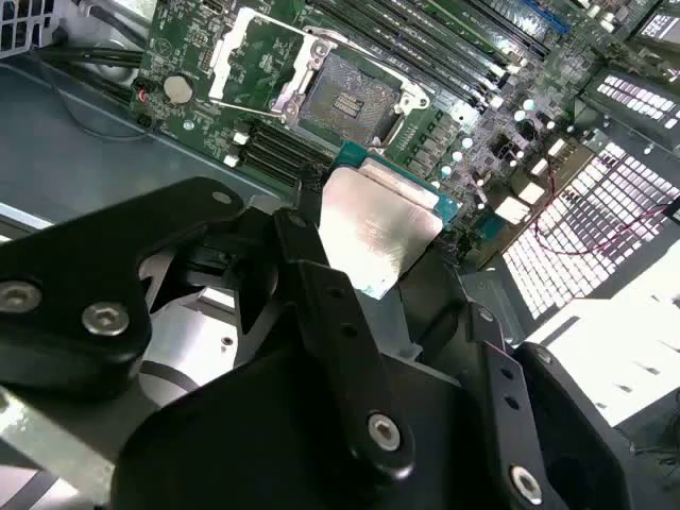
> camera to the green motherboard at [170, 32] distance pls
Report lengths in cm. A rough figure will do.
The green motherboard at [170, 32] lies at roughly 29 cm from the camera.
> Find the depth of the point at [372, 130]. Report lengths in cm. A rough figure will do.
Looking through the camera, the point at [372, 130] is about 32 cm away.
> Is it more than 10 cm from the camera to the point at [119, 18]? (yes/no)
Yes
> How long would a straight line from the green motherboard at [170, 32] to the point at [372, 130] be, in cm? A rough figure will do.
The estimated distance from the point at [372, 130] to the green motherboard at [170, 32] is 16 cm.
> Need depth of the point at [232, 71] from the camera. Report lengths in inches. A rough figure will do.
Along the camera's viewing axis, the point at [232, 71] is 12 in out.
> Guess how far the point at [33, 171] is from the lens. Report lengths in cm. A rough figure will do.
Measured from the camera, the point at [33, 171] is 24 cm away.
